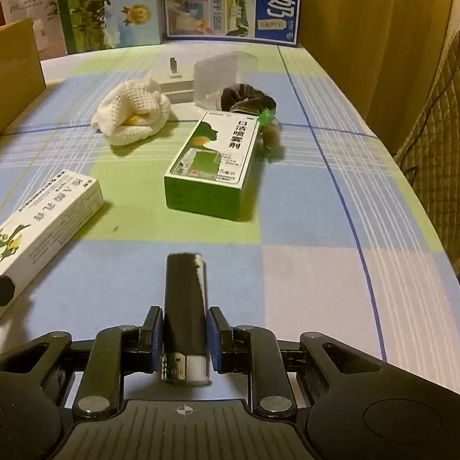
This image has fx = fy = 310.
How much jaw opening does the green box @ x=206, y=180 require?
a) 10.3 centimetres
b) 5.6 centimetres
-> b
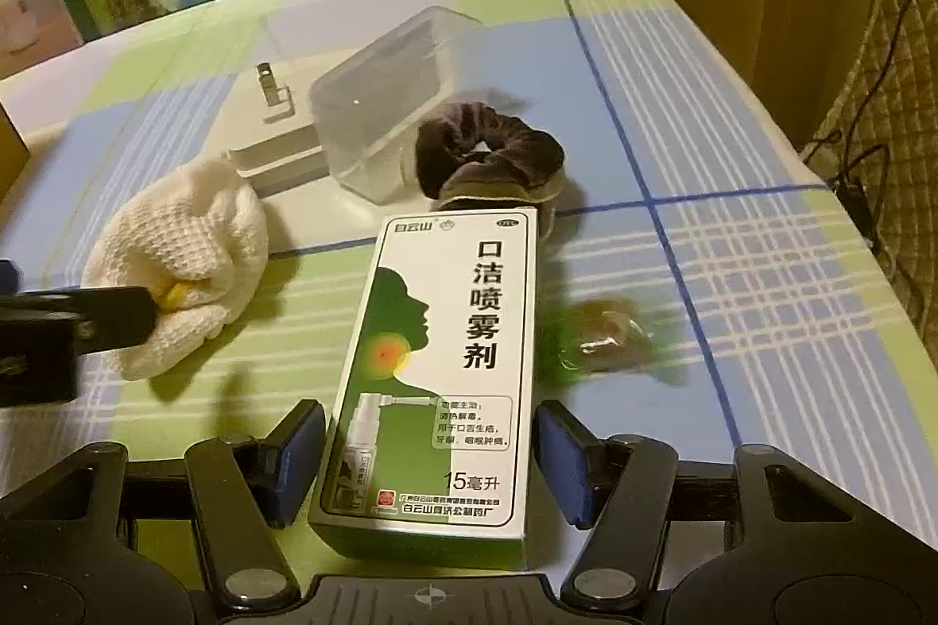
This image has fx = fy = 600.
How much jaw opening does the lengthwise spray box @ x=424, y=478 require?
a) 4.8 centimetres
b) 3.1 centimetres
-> a
